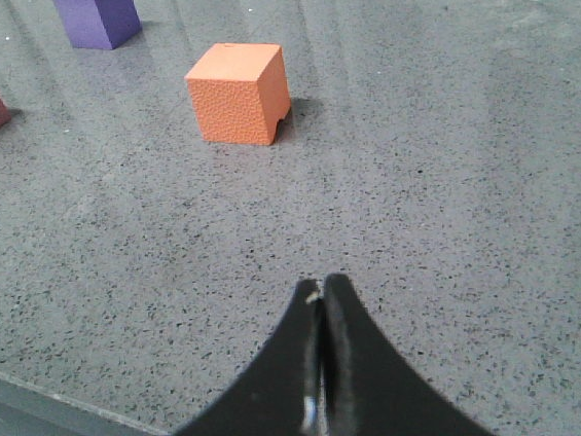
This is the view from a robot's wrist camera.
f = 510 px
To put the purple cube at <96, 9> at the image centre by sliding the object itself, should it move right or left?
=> Right.
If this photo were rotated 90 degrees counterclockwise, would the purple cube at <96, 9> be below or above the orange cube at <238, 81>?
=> Below.
